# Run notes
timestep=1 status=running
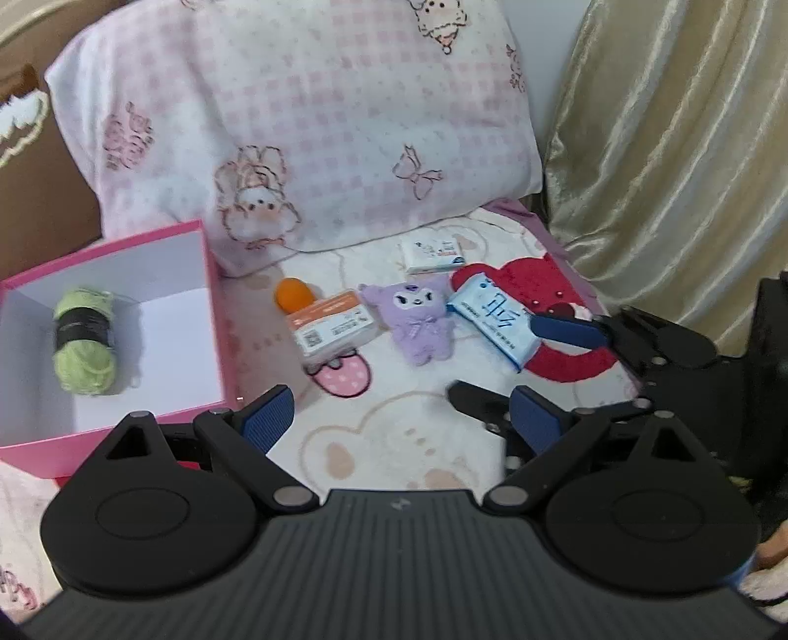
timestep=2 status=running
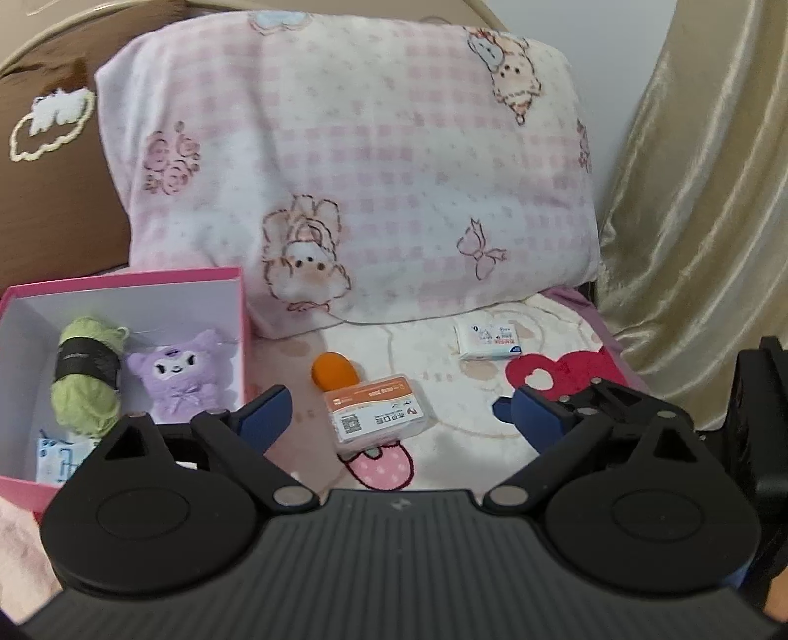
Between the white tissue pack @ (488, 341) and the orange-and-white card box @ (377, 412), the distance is 17 cm.
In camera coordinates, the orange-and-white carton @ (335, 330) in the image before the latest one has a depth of 38 cm.
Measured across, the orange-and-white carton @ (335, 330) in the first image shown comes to 9 cm.
